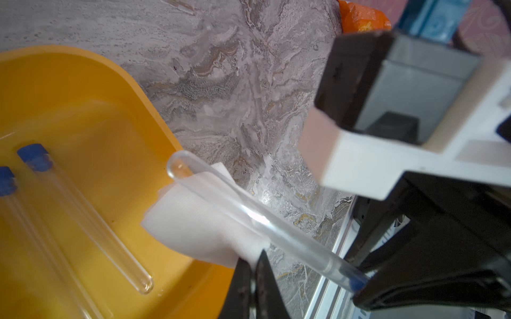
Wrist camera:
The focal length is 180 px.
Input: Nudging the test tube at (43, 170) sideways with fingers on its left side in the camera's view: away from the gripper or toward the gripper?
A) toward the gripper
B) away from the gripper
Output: A) toward the gripper
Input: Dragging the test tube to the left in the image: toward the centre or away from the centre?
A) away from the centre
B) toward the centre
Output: A) away from the centre
